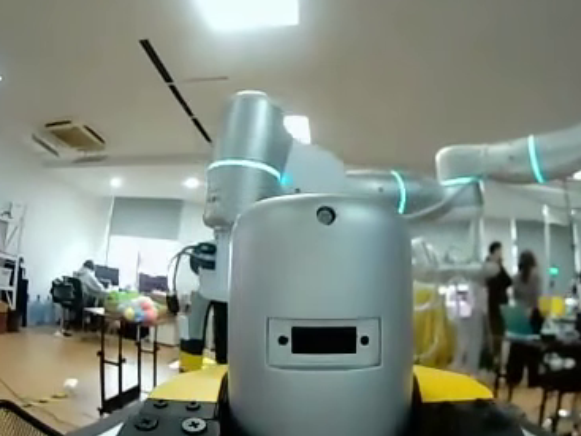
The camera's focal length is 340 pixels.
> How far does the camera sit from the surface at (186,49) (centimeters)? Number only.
223.7
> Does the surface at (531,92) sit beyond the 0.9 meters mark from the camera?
yes
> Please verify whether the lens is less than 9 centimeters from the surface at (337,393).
yes
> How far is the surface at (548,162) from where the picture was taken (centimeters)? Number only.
49.8
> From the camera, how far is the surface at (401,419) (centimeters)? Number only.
7.1
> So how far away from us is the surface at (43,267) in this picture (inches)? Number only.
157.8
